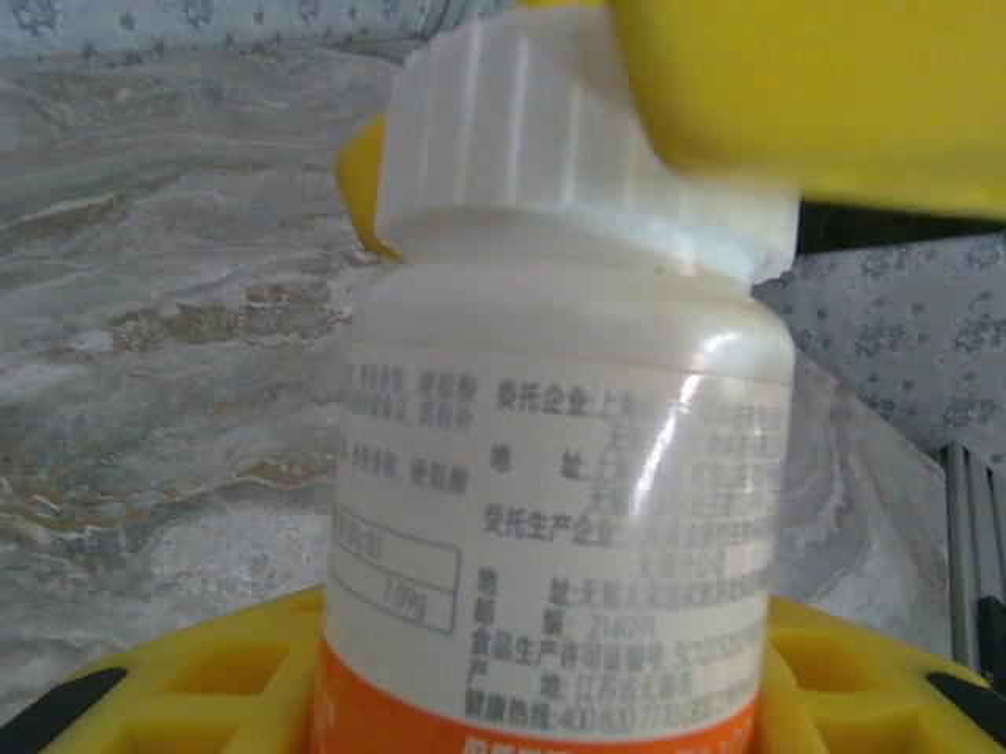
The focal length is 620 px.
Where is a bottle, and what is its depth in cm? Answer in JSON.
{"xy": [571, 380], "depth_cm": 4.9}
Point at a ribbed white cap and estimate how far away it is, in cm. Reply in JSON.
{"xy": [511, 113], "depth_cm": 5.0}
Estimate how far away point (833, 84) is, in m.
0.03
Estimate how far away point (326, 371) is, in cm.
33.9
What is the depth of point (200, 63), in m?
0.46
